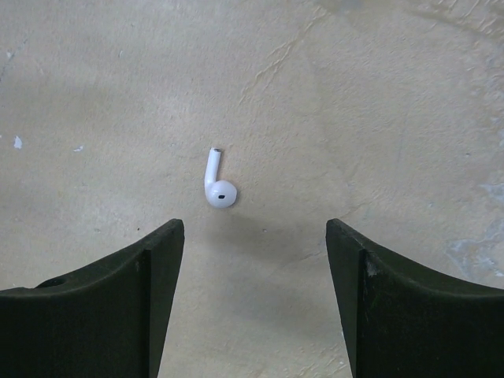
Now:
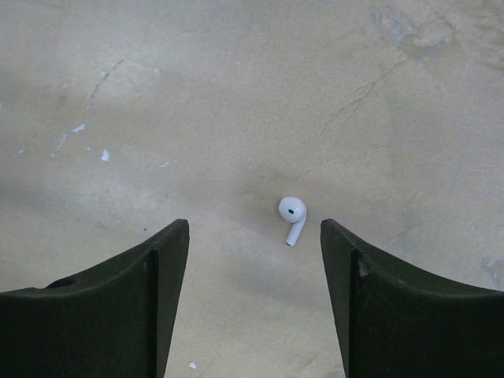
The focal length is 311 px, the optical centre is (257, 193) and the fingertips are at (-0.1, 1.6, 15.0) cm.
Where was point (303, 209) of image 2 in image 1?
[235, 193]
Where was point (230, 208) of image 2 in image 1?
[151, 194]
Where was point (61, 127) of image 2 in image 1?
out of view
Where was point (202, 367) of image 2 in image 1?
out of view
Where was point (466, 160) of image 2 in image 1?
[410, 124]
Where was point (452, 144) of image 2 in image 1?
[391, 107]
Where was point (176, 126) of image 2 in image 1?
[87, 106]
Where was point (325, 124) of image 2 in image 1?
[244, 92]
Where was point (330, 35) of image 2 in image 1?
out of view
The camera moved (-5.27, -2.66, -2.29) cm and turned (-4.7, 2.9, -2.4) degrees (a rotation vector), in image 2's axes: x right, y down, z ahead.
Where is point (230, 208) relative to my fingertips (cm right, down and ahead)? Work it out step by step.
Match in image 1: (151, 194)
Lens distortion: small
With the camera's turn undone = (151, 194) rotated by (4.7, -2.9, 2.4) degrees = (133, 163)
Shift in x = 133 - 230 = -97 px
Pixels from centre = 133 - 257 = -124 px
Depth = (focal length × move right - pixels from centre × move ahead) / shift = (311 × (-5.27) - (-124) × (-2.29)) / (-97) = (-1638.97 - 283.96) / (-97) = -1922.93 / (-97) = 19.8 cm
Right of the camera = (x - centre x) × depth / focal length = (230 - 257) × 19.8 / 311 = -1.7 cm
Down from the camera = (y - centre y) × depth / focal length = (208 - 193) × 19.8 / 311 = 1.0 cm
Offset = (right, down, depth) - fingertips = (-1.7, 1.0, 19.8) - (-0.1, 1.6, 15.0) = (-1.6, -0.6, 4.8) cm
If I closed now, would that point be between the fingertips? no
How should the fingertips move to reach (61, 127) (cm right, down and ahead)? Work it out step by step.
Match in image 1: out of view, so can't triangulate
Depth by eye ≈ 18.7 cm
Right of the camera = (x - centre x) × depth / focal length = (61 - 257) × 18.7 / 311 = -11.8 cm
Down from the camera = (y - centre y) × depth / focal length = (127 - 193) × 18.7 / 311 = -4.0 cm
Offset = (right, down, depth) - fingertips = (-11.8, -4.0, 18.7) - (-0.1, 1.6, 15.0) = (-11.7, -5.6, 3.7) cm
If I closed now, would that point be between the fingertips? no
